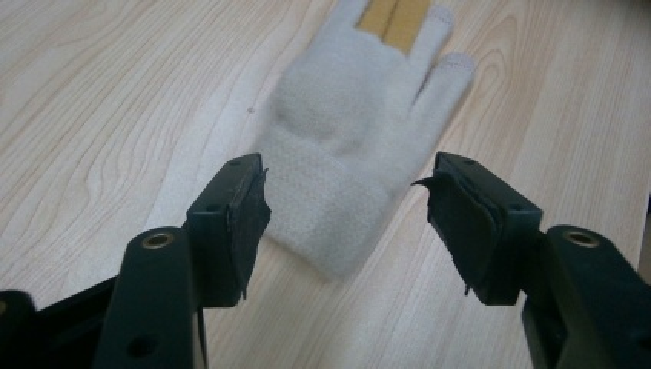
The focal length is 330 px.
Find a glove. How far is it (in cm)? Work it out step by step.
Location: (360, 105)
Edge pixels: (281, 77), (422, 164)
Size in pixels = √((422 − 281)² + (164 − 77)²) = 166 px
Actual size ≈ 9.2 cm
Distance = focal length × actual size / size in pixels = 330 × 9.2 / 166 = 18.3 cm
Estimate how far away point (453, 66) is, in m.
0.218
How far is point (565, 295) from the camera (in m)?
0.060
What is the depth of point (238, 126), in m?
0.190
